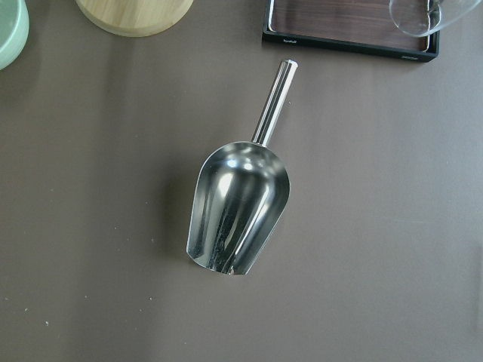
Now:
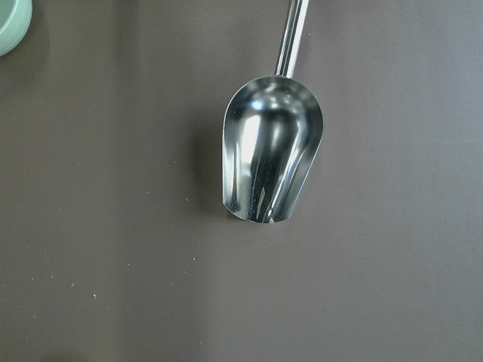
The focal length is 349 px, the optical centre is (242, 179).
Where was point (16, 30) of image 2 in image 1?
[10, 54]
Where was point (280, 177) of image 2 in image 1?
[244, 232]
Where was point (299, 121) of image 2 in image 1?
[268, 184]
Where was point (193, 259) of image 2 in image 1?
[150, 298]
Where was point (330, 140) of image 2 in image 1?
[294, 203]
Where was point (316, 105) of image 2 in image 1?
[285, 174]
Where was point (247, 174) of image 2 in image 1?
[214, 225]
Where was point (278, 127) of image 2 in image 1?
[248, 185]
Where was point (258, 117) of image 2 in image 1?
[231, 174]
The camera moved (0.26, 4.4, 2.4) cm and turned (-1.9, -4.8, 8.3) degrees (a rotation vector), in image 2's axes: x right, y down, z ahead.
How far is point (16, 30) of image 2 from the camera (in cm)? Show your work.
Match in image 1: (10, 54)
Lens distortion: small
Without the rotation = (10, 54) rotated by (1.9, 4.8, -8.3) degrees = (32, 79)
Disparity in y = 79 - 30 = 49 px
Pixels from centre = 79 - 179 = -100 px
Depth = (focal length * move down - pixels from centre * move ahead) / disparity = (349 * 4.4 - (-100) * 2.4) / 49 = (1535.6 - (-240)) / 49 = 1775.6 / 49 = 36.2 cm
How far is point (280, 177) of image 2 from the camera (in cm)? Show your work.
Match in image 1: (244, 232)
Lens distortion: small
Without the rotation = (244, 232) rotated by (1.9, 4.8, -8.3) degrees = (280, 218)
Disparity in y = 218 - 177 = 41 px
Pixels from centre = 218 - 179 = 39 px
Depth = (focal length * move down - pixels from centre * move ahead) / disparity = (349 * 4.4 - 39 * 2.4) / 41 = (1535.6 - 93.6) / 41 = 1442 / 41 = 35.2 cm
